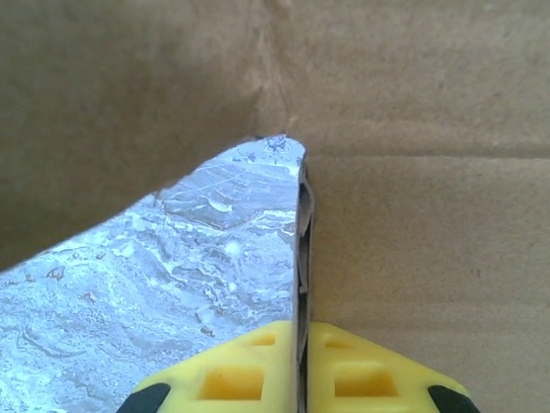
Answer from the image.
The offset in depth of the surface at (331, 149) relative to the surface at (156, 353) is -156 mm.
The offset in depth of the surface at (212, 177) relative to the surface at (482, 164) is 352 mm.
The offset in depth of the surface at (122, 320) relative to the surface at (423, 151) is 177 mm.
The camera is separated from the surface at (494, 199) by 105 mm.
